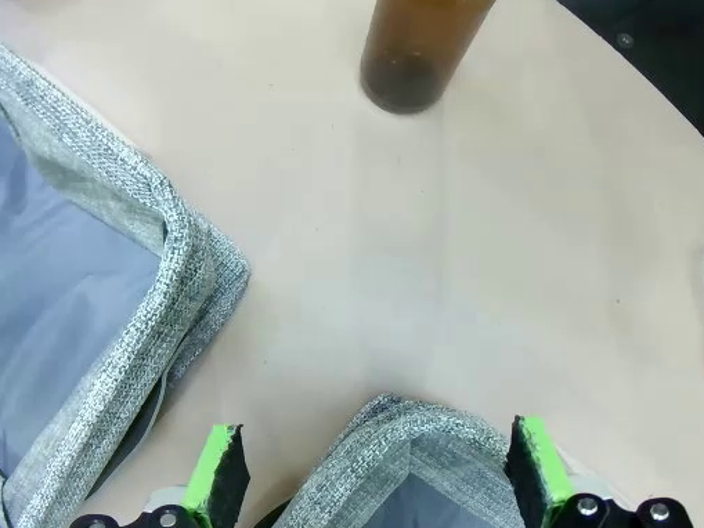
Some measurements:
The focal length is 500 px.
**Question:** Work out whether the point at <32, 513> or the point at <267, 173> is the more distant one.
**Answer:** point at <267, 173>

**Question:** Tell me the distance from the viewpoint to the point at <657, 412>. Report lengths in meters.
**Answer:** 0.278

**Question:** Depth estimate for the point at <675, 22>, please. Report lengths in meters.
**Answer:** 0.294

